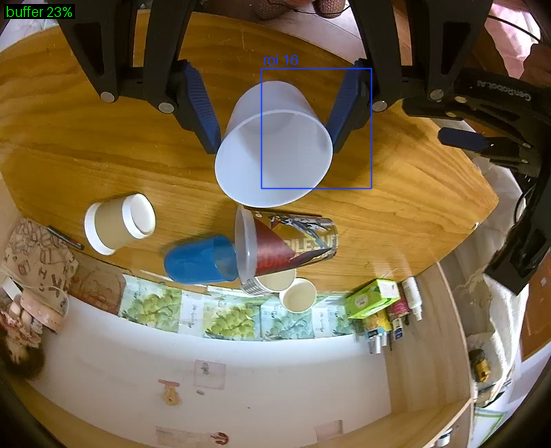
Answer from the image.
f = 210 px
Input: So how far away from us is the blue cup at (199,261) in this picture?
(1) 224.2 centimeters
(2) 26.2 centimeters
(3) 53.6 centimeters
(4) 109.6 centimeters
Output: (2)
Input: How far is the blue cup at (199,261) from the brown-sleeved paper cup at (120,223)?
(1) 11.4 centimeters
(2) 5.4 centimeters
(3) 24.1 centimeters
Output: (1)
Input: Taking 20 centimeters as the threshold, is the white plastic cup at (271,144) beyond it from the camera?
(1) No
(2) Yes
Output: (1)
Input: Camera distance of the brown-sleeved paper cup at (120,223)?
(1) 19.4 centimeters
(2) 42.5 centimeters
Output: (1)
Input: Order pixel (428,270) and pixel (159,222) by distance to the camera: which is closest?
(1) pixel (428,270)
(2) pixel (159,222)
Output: (2)
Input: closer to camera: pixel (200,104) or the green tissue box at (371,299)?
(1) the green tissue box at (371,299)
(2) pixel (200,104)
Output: (2)
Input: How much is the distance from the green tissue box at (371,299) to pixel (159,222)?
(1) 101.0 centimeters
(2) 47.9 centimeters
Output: (2)
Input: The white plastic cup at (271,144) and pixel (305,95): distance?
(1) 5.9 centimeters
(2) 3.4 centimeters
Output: (1)
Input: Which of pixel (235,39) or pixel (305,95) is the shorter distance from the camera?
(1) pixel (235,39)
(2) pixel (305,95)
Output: (1)
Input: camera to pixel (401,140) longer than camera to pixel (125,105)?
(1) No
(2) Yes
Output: (2)
